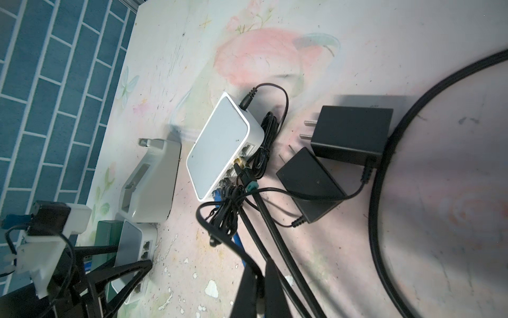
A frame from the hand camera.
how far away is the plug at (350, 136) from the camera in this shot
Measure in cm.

13.0 centimetres

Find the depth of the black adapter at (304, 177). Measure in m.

0.146 metres

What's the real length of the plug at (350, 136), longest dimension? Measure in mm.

74 millimetres

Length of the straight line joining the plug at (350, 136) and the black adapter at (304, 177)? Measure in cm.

4.4 centimetres

